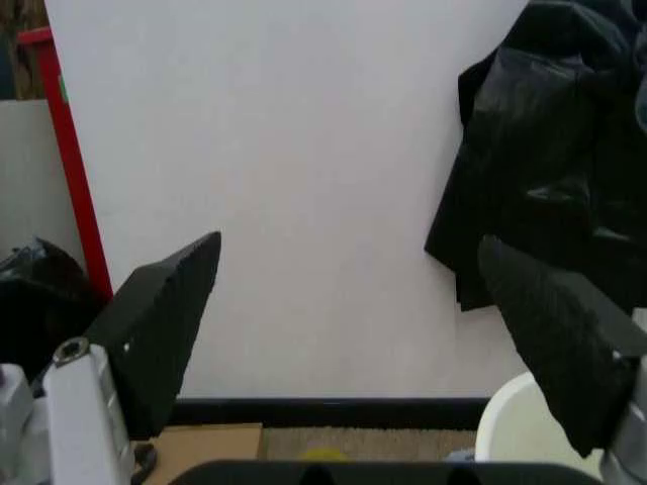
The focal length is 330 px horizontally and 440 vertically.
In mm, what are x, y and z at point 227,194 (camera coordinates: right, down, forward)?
(-150, -60, 518)

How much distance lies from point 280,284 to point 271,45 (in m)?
0.27

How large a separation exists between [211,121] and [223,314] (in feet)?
0.80

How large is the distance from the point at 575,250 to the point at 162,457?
685 millimetres

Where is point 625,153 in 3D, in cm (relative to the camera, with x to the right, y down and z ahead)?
(39.7, -9.1, 42.8)

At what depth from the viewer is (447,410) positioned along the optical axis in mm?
544

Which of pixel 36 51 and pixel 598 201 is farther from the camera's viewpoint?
pixel 36 51

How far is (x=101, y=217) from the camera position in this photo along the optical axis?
0.54 meters

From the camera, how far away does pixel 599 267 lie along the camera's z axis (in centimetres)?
47.2

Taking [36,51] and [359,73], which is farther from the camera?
[36,51]

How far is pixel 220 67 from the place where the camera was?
475mm

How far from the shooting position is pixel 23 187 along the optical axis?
688mm

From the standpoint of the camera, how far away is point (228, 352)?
0.58 meters

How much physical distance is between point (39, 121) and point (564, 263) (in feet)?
3.17

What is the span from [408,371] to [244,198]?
35.3 cm

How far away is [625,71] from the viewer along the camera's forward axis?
1.296 feet

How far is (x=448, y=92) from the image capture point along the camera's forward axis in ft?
1.51

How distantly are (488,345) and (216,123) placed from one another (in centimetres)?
51.3

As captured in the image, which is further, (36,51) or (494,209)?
(36,51)

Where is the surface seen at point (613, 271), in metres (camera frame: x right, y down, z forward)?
(0.421, 0.028, 0.472)

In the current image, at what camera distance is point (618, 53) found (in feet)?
1.28
